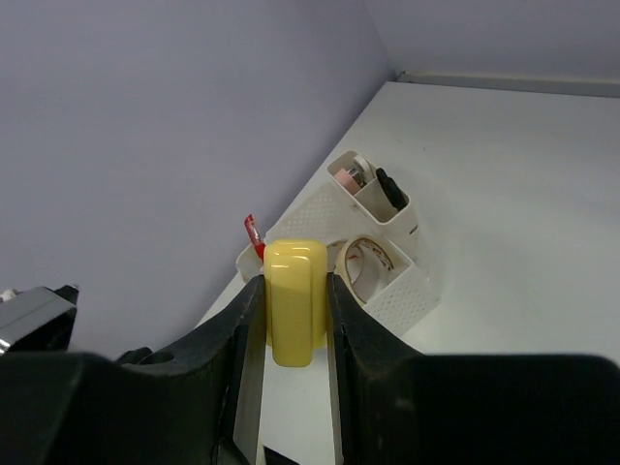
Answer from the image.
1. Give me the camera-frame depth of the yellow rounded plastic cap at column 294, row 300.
The camera is 13.4 centimeters from the yellow rounded plastic cap at column 294, row 300.
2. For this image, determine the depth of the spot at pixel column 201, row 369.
6.3 centimeters, roughly.
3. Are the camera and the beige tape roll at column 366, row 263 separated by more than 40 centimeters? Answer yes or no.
Yes
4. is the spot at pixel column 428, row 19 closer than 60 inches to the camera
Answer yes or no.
Yes
